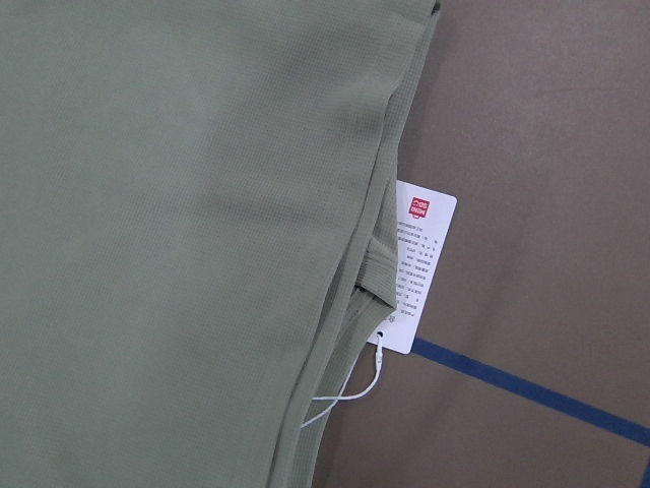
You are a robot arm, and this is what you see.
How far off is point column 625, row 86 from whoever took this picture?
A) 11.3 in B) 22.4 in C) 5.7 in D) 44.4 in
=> A
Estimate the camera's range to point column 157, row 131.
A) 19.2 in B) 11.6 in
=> B
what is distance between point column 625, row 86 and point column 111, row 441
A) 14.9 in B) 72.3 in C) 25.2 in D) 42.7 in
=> A
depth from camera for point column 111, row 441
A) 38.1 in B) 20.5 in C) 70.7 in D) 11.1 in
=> D
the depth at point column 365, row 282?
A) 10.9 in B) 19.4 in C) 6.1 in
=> A
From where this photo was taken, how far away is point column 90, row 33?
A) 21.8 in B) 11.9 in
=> B
